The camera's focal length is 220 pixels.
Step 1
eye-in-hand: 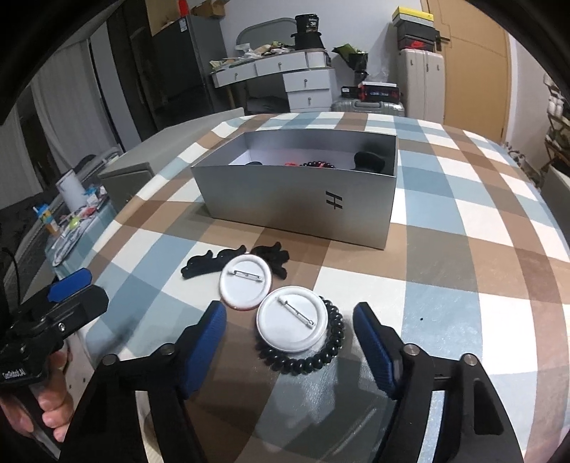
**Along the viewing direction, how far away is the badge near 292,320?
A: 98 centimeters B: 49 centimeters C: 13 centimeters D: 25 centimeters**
C

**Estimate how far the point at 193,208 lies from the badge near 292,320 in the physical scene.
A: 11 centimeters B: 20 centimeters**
B

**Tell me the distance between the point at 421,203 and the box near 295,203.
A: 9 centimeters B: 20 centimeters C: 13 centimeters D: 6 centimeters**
C

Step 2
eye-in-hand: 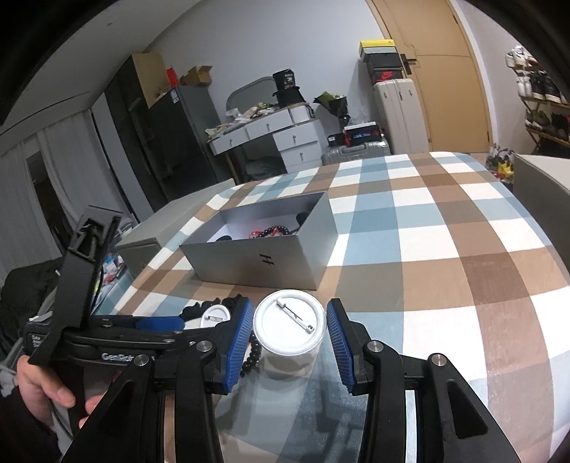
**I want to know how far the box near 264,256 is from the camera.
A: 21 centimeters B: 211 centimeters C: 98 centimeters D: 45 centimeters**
A

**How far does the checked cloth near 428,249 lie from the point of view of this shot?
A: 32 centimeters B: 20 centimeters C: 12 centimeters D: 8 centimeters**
B

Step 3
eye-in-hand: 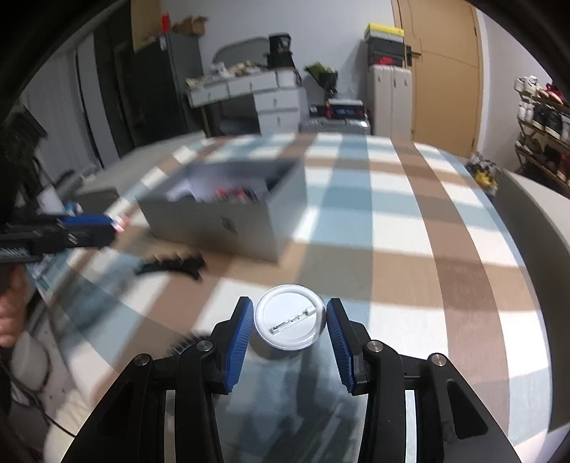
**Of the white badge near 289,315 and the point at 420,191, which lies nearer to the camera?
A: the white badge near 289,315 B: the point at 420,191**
A

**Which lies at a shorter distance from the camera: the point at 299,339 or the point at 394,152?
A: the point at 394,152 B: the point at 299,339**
B

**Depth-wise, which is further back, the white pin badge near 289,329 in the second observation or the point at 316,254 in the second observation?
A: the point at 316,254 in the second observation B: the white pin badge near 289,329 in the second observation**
A

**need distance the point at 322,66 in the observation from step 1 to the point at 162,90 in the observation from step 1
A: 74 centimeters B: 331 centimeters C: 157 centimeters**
C

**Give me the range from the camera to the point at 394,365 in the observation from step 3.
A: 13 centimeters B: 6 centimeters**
B

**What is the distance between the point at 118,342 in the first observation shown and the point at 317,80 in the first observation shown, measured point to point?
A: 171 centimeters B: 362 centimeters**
A

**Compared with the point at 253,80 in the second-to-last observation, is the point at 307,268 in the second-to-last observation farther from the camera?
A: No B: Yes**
A

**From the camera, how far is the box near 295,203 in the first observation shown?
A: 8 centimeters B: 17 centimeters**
B

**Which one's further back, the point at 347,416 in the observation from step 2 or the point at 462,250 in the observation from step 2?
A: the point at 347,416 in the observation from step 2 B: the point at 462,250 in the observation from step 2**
B

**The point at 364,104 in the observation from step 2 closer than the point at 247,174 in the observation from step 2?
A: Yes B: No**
A

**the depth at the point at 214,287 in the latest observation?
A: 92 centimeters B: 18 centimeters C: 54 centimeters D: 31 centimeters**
B

